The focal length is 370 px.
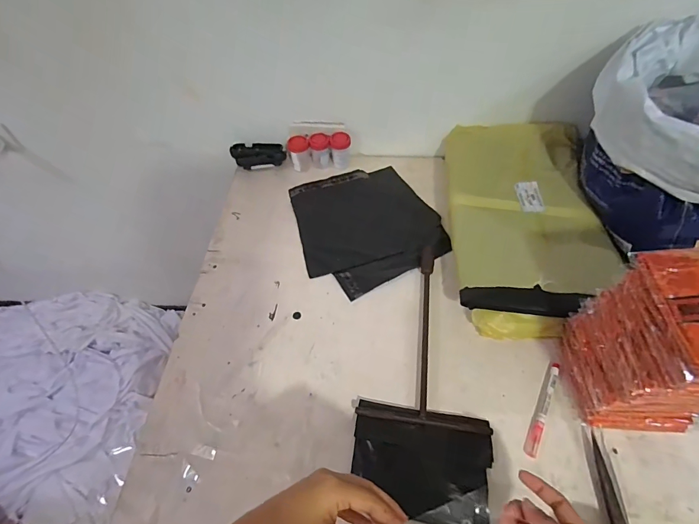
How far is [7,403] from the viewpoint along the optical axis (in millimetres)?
1220

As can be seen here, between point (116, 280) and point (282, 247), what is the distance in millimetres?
1268

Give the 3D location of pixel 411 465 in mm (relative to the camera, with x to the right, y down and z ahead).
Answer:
(80, 263, 478)

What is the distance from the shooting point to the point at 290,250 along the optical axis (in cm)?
69.3

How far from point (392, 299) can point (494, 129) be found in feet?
1.454

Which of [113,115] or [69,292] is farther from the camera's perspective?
[69,292]

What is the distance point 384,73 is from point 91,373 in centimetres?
134.3

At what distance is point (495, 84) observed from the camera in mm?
752

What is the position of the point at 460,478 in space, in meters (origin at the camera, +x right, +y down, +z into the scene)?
(0.143, 0.277, 0.473)

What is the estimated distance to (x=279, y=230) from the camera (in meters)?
0.723

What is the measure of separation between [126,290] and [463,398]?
1625mm

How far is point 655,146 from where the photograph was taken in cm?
48.1

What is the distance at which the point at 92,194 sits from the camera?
132.1cm

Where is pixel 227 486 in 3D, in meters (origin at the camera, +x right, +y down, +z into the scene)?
(-0.156, 0.288, 0.473)

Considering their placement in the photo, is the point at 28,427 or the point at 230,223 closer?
the point at 230,223

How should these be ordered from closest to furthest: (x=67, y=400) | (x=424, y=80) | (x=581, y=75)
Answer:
(x=581, y=75) < (x=424, y=80) < (x=67, y=400)

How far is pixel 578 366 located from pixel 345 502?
0.376m

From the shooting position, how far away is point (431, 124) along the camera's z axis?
0.808m

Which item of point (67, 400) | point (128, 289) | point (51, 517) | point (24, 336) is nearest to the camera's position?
point (51, 517)

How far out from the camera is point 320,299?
631 millimetres

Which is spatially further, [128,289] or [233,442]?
[128,289]

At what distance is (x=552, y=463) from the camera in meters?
0.476

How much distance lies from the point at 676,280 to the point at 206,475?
23.18 inches
